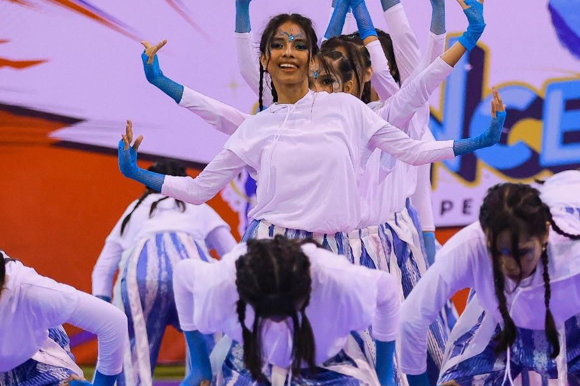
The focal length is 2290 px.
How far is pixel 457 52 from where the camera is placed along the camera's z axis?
7.21 m

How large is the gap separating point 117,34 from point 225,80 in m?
0.74

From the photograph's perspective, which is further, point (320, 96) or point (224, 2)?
point (224, 2)

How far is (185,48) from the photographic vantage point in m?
14.0

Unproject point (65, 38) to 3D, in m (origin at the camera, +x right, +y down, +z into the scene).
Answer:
(-1.38, -0.95, 14.15)

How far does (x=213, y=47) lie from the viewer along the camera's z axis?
14011 millimetres

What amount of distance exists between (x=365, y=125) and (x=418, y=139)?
111 cm

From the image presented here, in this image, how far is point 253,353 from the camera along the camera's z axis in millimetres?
5568

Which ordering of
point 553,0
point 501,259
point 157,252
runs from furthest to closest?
point 553,0, point 157,252, point 501,259

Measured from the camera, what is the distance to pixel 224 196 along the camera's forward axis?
1434cm

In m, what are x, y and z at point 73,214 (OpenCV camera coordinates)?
(-1.35, 0.13, 14.30)

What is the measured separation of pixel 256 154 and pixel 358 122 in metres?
0.34

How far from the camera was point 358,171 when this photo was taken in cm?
719

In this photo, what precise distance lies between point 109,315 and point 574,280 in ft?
4.38

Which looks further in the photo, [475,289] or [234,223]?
[234,223]

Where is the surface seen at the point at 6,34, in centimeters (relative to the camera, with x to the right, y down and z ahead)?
(-174, -98, 1413)

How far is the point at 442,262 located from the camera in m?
6.13

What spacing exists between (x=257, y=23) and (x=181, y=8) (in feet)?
1.69

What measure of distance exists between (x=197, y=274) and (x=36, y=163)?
855 centimetres

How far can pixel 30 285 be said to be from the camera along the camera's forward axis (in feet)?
21.2

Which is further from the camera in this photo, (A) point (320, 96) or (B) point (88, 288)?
(B) point (88, 288)

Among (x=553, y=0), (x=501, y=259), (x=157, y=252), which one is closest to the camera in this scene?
(x=501, y=259)

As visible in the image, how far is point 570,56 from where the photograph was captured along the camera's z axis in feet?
46.0
